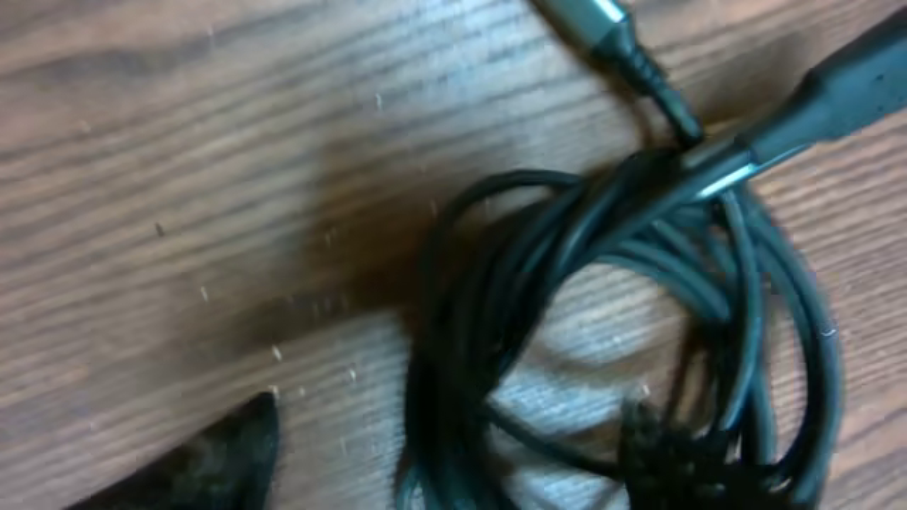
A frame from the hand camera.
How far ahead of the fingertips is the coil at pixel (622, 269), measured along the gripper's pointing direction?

The coil at pixel (622, 269): 3.4 centimeters.

